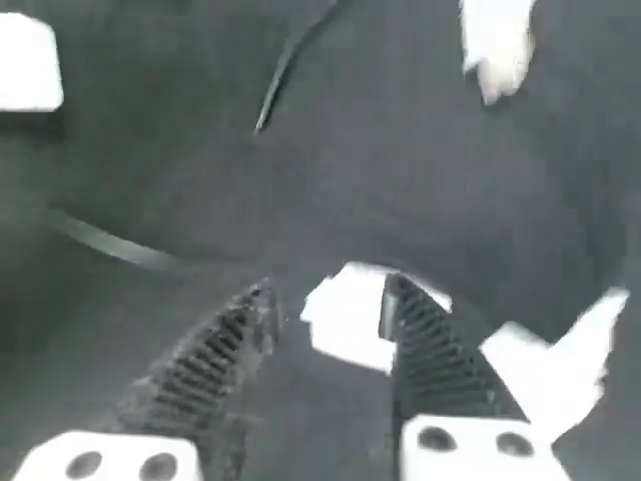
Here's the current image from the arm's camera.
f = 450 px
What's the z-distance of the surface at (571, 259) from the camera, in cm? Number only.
21.8
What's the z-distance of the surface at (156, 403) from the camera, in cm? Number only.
8.5
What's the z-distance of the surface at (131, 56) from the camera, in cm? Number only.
18.1
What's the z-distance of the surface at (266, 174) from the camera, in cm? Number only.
19.7
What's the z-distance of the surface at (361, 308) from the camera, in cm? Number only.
21.7
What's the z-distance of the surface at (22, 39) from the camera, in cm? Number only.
17.6
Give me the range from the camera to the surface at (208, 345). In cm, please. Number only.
10.1
